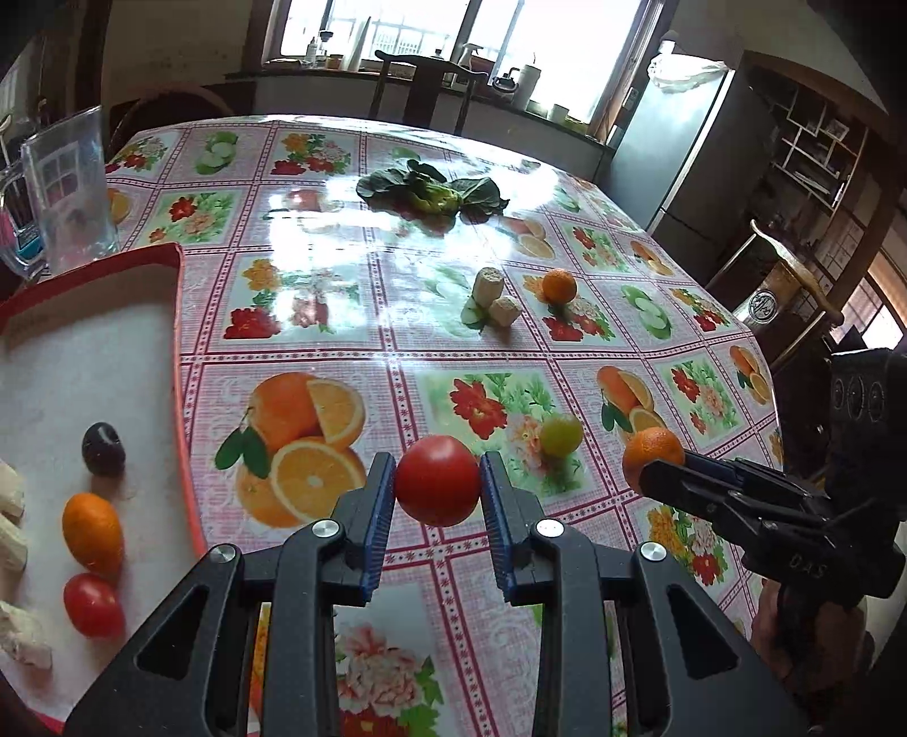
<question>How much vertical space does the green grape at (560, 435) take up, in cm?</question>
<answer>2.3</answer>
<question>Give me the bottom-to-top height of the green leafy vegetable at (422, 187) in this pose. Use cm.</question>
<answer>3.8</answer>
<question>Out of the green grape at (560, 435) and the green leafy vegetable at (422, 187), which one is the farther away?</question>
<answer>green leafy vegetable</answer>
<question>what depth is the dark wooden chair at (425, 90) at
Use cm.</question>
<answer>107.6</answer>
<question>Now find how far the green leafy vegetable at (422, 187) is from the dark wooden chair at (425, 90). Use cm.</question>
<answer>118.4</answer>
